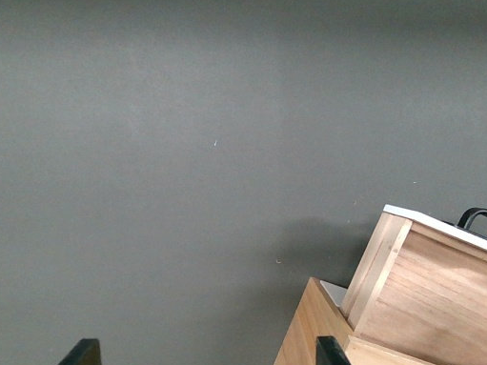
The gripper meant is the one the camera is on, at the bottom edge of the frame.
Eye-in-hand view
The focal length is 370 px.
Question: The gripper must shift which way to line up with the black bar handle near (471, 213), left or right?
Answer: Right.

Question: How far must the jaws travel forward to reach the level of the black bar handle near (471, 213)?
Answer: 25.5 cm.

